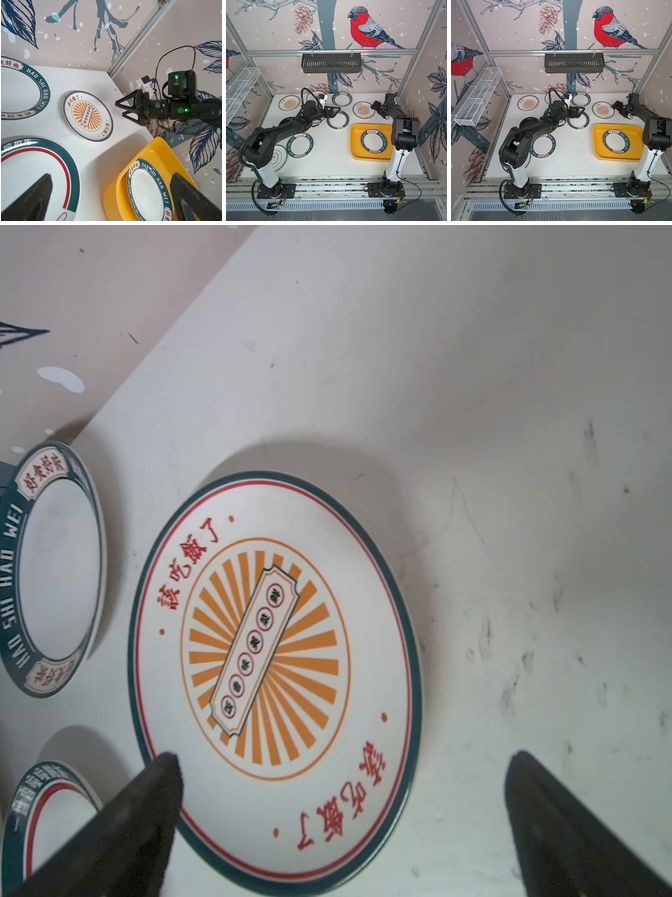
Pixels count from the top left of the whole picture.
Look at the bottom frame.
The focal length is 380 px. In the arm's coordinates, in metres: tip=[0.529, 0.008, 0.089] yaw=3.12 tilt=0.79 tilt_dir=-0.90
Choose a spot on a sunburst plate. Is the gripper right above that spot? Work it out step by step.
Sunburst plate: at (269, 655)
Where the gripper would land: (418, 715)
Error right in the picture ≈ -0.083 m
Error up in the picture ≈ 0.014 m
Picture right, in the arm's axes = (cos(yaw), sin(yaw)) = (cos(3.12), sin(3.12)) = (-1.000, 0.022)
Picture up, in the arm's axes = (-sin(yaw), cos(yaw)) = (-0.022, -1.000)
Move = error right × picture right + error up × picture up = -0.083 × (-1.000, 0.022) + 0.014 × (-0.022, -1.000) = (0.083, -0.016) m
Goal = tip + move = (0.529, 0.008) + (0.083, -0.016) = (0.612, -0.008) m
Length of the move = √(0.083² + (-0.016)²) = 0.085 m
Lined up (within 0.02 m)? 0.085 ≥ 0.02, so no
